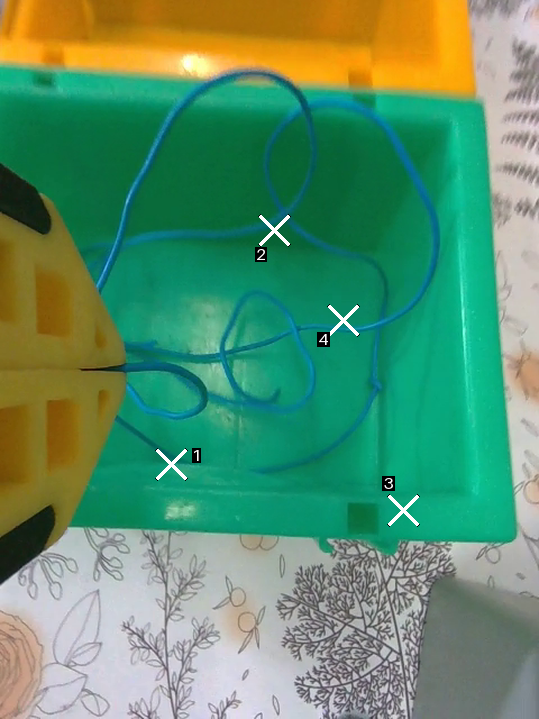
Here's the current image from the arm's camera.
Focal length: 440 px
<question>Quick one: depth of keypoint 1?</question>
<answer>Approx. 0.169m.</answer>
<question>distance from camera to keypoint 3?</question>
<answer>Approx. 0.096m.</answer>
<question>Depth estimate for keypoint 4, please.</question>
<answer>Approx. 0.185m.</answer>
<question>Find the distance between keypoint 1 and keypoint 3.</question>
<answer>Approx. 0.099m.</answer>
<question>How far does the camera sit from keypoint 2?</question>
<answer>Approx. 0.181m.</answer>
